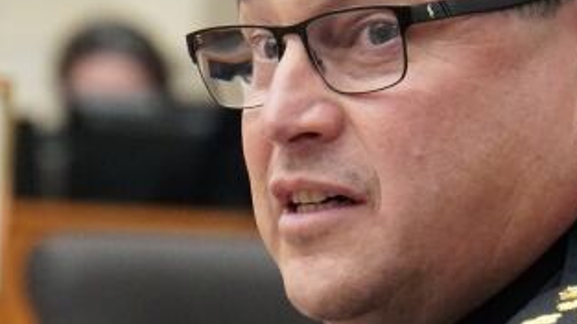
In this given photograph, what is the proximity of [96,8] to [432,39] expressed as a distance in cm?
1106

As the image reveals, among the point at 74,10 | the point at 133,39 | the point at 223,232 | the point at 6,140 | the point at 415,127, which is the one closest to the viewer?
the point at 415,127

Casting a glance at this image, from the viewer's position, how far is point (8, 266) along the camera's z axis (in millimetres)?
6877

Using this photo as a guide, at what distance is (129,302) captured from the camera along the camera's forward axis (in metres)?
5.71

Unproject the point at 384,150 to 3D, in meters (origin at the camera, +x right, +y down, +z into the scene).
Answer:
(0.06, -0.01, 2.74)

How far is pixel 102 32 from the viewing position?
998 centimetres

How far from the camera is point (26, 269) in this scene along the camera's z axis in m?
5.91

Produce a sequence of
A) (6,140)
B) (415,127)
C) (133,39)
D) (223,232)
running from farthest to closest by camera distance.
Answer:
(133,39) → (223,232) → (6,140) → (415,127)

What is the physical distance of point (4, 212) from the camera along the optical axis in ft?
15.6

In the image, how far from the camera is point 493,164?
8.95ft

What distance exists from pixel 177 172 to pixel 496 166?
14.6 feet

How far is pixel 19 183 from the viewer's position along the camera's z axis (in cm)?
732

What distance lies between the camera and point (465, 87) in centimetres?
274

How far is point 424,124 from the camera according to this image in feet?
8.97

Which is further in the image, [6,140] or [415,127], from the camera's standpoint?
[6,140]

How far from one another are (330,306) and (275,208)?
0.12 metres

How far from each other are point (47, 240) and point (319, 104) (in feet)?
10.2

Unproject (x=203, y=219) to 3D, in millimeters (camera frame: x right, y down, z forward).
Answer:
(-132, 91, 6953)

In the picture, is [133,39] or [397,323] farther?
[133,39]

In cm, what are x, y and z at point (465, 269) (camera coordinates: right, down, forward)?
(11, 7, 277)

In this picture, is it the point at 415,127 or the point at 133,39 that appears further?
the point at 133,39

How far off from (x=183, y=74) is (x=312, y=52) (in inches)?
412

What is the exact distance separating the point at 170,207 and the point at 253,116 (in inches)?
166
